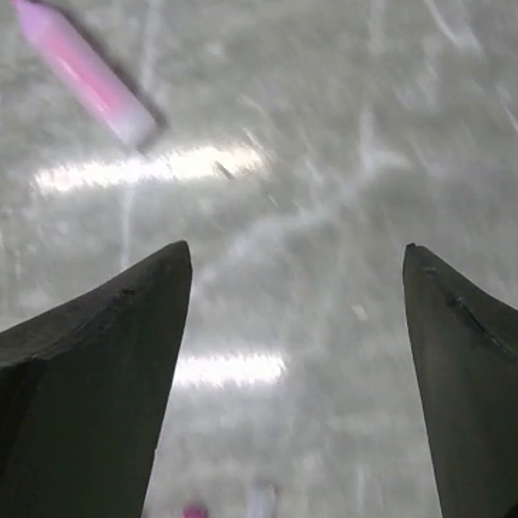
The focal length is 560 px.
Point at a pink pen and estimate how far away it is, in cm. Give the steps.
Position in the image: (64, 49)
Edge pixels: (62, 80), (94, 52)
Size in the image = √((94 - 62)² + (80 - 52)²) = 43 px
Actual size ≈ 2.2 cm
Depth = focal length × actual size / size in the image = 560 × 2.2 / 43 = 28.7 cm
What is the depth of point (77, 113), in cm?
29.3
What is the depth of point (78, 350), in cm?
8.1
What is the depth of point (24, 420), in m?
0.066
